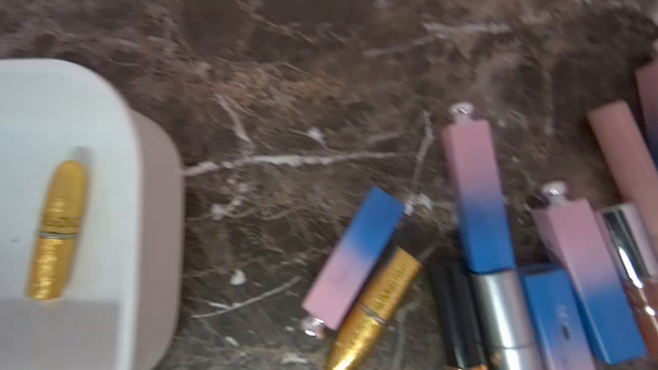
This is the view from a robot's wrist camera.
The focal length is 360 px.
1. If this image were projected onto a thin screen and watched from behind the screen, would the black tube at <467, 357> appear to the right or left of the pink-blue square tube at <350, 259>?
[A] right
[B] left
[B] left
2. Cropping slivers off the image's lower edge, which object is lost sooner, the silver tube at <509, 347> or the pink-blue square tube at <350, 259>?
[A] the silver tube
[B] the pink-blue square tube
[A] the silver tube
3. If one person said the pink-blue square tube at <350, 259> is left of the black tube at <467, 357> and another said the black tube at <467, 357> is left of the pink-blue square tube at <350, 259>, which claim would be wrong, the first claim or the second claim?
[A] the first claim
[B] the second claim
[B] the second claim
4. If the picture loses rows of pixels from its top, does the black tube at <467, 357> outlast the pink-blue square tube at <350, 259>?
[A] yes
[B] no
[A] yes
